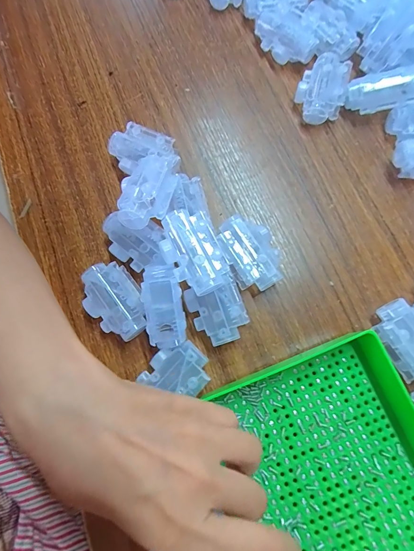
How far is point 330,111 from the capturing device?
308 millimetres

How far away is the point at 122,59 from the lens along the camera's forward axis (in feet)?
1.097

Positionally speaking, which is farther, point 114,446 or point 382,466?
point 382,466

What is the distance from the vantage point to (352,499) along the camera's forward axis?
0.251 meters

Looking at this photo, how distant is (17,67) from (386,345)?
0.474 meters

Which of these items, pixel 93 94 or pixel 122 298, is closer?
pixel 122 298

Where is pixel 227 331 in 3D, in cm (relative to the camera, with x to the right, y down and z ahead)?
(1.6, 4.5, 25.8)

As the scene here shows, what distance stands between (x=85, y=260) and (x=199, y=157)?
15.4 cm

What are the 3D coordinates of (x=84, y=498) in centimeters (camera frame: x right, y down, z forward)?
(-5.8, 10.3, 15.1)

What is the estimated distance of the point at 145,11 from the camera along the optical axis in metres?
0.342

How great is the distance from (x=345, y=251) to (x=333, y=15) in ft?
0.849

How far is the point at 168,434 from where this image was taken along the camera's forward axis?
0.545 feet

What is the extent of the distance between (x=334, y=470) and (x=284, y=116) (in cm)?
32.7

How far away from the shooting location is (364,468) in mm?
255

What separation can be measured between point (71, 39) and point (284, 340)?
409 millimetres

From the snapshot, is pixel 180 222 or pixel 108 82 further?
pixel 108 82

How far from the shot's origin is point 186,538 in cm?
14.8

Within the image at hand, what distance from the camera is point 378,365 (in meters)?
0.251

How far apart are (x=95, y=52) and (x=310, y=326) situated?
379 millimetres

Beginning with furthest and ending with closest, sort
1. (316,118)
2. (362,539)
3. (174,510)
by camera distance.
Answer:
(316,118) → (362,539) → (174,510)

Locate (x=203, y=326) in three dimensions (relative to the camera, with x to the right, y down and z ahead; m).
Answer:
(-0.004, 0.044, 0.273)

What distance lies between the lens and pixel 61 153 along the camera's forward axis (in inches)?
12.41

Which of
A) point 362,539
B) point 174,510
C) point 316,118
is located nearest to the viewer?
point 174,510
